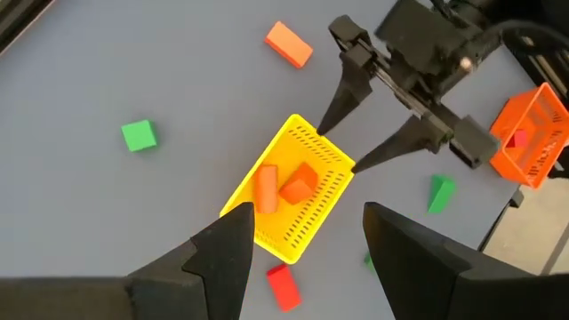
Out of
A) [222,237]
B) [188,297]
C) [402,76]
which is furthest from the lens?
[402,76]

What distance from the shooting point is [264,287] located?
0.409 metres

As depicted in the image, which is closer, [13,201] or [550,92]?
[13,201]

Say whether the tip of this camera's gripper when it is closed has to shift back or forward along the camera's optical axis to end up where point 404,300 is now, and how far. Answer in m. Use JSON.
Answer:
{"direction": "back", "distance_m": 0.030}

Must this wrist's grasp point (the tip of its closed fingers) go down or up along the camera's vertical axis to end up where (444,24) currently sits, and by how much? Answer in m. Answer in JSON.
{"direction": "up", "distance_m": 0.110}

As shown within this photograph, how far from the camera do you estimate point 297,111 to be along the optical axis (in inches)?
16.14

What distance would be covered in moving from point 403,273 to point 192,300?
0.188ft

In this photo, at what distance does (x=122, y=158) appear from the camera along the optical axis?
0.345m

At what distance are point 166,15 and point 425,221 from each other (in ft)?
1.631

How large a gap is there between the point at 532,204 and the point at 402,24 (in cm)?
180.8

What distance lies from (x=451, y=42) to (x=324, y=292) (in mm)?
377

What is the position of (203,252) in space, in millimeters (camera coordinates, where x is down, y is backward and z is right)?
(20, -65, -19)

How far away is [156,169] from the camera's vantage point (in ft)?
1.173

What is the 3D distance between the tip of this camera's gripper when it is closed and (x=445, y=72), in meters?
0.175

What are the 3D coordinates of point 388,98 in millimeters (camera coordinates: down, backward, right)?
(-102, -454, 160)

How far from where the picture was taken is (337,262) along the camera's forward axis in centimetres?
44.2

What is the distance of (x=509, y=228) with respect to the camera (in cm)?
144.7

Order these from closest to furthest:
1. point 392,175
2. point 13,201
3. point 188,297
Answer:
point 188,297 < point 13,201 < point 392,175

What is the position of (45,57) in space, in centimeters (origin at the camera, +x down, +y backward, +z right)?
(-11.7, -31.6, -26.8)

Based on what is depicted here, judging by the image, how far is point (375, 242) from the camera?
97mm

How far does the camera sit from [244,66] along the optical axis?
1.260 feet

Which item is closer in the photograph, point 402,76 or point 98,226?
point 402,76

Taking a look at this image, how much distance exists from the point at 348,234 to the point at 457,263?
1.308 feet

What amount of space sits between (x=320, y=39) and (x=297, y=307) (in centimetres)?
39.4

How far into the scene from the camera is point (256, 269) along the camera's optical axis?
404 mm

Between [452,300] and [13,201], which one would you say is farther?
[13,201]

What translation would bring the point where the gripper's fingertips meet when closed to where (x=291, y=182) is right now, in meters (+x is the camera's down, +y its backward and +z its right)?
(0.008, -0.284, -0.004)
